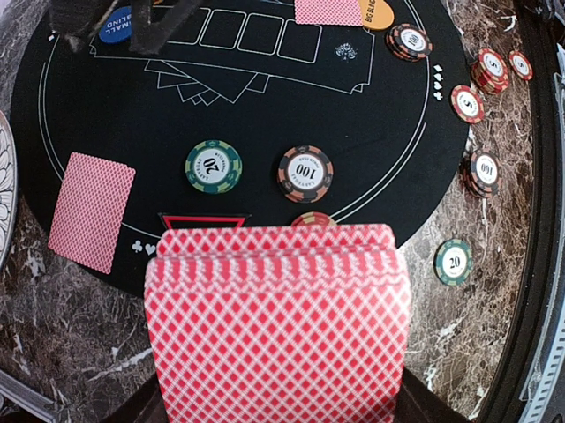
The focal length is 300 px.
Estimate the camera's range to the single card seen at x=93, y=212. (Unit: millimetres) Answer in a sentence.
The single card seen at x=93, y=212 appears at a camera distance of 220 millimetres.

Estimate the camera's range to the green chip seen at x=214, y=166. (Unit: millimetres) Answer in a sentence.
The green chip seen at x=214, y=166 appears at a camera distance of 216 millimetres.

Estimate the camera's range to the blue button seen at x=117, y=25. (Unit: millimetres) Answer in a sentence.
The blue button seen at x=117, y=25 appears at a camera distance of 232 millimetres.

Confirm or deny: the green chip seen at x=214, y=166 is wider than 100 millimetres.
no

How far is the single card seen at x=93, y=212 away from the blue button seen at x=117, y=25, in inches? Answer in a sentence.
From the single card seen at x=93, y=212 to the blue button seen at x=117, y=25 it is 7.3 inches.

